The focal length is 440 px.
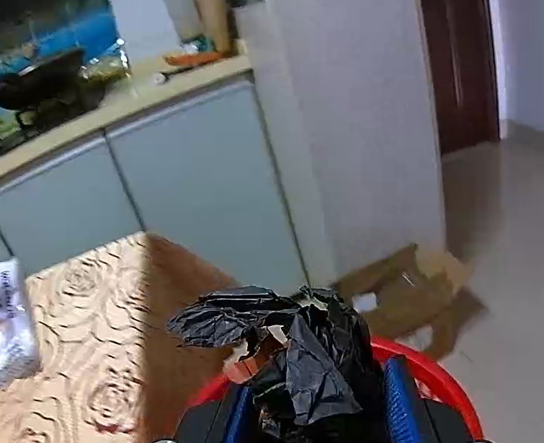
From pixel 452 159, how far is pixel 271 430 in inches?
84.17

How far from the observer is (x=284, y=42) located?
789mm

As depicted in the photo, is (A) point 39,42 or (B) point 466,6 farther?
(B) point 466,6

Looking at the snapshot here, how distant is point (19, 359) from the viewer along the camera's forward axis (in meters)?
0.153

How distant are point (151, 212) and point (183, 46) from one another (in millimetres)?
669

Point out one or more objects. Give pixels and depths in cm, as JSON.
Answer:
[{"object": "red basket", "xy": [442, 386], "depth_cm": 25.7}]

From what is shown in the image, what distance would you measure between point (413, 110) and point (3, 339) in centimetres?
92.7

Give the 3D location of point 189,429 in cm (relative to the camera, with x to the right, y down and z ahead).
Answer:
(-1.8, 4.3, 8.5)

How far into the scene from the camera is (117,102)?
3.313 feet

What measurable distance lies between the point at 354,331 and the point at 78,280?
46.9cm

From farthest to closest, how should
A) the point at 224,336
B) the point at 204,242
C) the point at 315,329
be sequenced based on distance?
the point at 204,242, the point at 224,336, the point at 315,329

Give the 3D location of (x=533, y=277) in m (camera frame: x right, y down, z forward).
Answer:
(0.810, 0.162, 1.203)

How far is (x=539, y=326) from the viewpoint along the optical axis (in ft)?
3.395

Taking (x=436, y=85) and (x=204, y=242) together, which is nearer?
(x=204, y=242)

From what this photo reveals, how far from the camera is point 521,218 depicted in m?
1.479

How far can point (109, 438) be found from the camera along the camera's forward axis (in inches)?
11.14

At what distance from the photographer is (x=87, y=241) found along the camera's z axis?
1.081m

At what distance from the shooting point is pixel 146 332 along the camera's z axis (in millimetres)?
389
